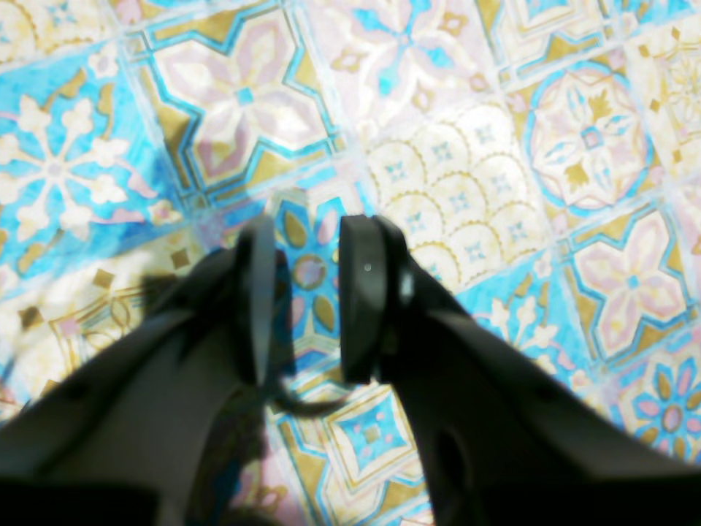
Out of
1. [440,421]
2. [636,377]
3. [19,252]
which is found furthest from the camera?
[636,377]

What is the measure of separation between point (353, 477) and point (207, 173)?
164 millimetres

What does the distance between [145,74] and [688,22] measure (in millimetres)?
330

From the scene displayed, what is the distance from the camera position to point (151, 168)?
17.2cm

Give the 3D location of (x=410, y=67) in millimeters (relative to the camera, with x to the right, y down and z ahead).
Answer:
(31, -101, 209)

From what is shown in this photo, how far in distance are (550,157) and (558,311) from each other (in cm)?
8.7

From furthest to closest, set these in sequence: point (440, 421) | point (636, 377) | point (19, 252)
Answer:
point (636, 377) → point (19, 252) → point (440, 421)

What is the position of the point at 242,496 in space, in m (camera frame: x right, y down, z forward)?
(-0.051, 0.110, 0.182)

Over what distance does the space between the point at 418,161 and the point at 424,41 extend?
0.063 metres

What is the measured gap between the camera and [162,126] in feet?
0.570

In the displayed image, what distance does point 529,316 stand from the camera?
22.7 cm

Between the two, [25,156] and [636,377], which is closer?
[25,156]

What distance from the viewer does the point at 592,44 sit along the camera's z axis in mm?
243

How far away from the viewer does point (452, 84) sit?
0.707ft

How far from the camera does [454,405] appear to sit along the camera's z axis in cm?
7.5

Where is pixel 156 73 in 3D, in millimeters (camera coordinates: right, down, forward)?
(-88, -86, 173)

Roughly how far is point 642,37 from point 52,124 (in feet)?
1.083

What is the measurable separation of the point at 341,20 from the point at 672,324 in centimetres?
26.4

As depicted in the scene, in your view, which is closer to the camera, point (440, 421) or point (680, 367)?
point (440, 421)

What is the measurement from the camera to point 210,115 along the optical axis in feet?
0.590

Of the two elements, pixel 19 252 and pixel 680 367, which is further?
pixel 680 367

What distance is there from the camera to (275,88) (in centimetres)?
18.8

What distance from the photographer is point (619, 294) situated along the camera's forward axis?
246mm
